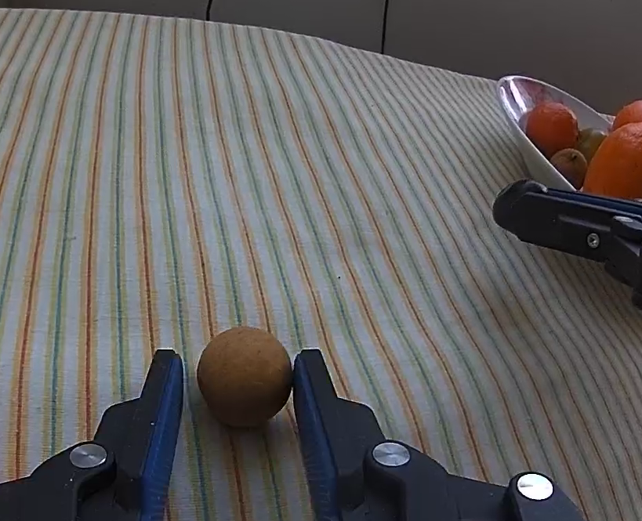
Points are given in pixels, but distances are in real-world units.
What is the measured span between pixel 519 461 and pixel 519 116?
222mm

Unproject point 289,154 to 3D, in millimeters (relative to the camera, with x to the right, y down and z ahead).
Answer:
(-13, -47, 211)

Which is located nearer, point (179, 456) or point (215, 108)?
point (179, 456)

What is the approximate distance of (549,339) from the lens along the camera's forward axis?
0.183 m

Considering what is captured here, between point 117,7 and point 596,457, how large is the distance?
51.9 cm

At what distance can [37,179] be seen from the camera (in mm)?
153

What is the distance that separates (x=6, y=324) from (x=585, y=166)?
28.8 cm

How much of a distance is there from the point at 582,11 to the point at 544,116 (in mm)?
447

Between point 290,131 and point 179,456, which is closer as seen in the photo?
point 179,456

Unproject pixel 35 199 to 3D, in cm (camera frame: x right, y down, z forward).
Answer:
(-9.9, -2.1, 14.7)

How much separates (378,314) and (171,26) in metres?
0.221

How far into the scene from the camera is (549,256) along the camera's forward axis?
0.226 meters

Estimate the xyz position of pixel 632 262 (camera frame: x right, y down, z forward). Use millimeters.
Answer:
(90, 1, 117)

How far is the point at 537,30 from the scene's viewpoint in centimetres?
55.6

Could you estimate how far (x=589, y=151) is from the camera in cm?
28.7

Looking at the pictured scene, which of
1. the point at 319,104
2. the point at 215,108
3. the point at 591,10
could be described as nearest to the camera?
the point at 215,108

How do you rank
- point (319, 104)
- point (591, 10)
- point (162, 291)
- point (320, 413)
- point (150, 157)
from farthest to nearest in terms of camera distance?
point (591, 10)
point (319, 104)
point (150, 157)
point (162, 291)
point (320, 413)

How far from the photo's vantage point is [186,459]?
0.359 feet

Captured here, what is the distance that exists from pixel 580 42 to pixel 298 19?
1.404 feet

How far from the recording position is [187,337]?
5.27 inches

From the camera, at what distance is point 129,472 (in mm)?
70

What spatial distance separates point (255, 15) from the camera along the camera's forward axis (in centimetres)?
46.2

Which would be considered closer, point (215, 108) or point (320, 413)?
point (320, 413)
